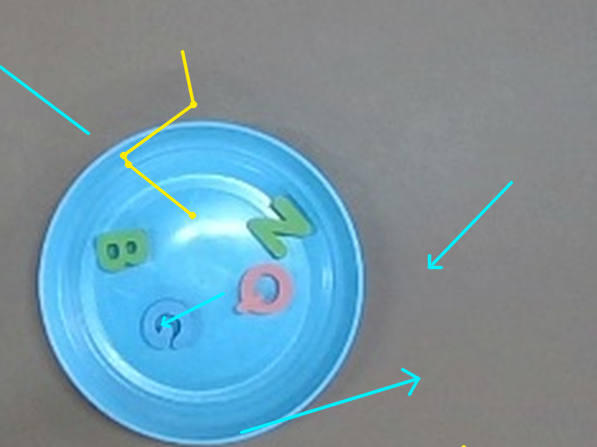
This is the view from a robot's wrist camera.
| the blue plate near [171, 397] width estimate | 20 cm |
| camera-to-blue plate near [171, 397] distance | 62 cm |
